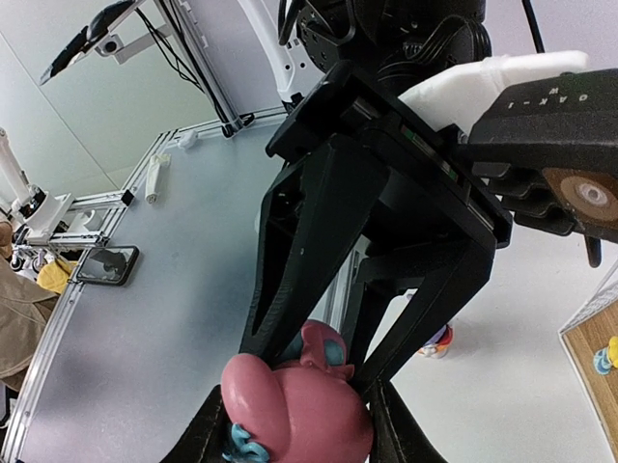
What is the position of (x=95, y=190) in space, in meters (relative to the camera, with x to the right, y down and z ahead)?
(-1.212, -0.244, 1.677)

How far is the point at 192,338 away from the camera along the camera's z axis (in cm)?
41.2

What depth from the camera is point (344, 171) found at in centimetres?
9.3

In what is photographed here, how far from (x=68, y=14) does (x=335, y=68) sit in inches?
53.67

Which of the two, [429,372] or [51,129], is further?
[51,129]

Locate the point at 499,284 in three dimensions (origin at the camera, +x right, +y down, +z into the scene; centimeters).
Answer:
(22.3, 5.9, 32.8)

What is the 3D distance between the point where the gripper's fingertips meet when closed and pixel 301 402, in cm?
1.9

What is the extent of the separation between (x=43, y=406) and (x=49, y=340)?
13.8cm

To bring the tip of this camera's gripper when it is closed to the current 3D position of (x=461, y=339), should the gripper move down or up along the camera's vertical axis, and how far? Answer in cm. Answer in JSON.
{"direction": "down", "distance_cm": 6.0}

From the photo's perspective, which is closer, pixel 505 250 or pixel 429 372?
pixel 429 372

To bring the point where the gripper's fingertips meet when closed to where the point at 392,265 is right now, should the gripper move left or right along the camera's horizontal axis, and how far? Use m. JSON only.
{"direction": "right", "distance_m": 0.040}

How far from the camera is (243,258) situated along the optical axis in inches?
18.37

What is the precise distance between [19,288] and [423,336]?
96.8 centimetres

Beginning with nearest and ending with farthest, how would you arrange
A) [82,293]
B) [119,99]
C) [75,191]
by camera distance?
[82,293]
[119,99]
[75,191]

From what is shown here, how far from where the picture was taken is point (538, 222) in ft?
0.242

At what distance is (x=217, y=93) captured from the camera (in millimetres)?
636

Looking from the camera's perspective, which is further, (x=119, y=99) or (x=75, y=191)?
(x=75, y=191)

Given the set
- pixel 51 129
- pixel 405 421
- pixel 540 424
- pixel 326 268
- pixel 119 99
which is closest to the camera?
pixel 405 421

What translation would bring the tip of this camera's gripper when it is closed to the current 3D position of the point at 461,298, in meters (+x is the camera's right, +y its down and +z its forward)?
(0.058, -0.028, 0.016)

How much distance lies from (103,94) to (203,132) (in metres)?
0.784

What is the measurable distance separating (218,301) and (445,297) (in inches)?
14.73

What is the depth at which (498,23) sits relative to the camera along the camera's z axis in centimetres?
40.8

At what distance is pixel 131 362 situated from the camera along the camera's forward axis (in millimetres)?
415

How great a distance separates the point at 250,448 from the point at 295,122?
10.1cm

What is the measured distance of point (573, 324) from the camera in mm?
261

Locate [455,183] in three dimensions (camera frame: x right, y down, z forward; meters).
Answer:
(0.055, -0.017, 0.110)

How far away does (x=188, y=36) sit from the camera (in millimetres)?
535
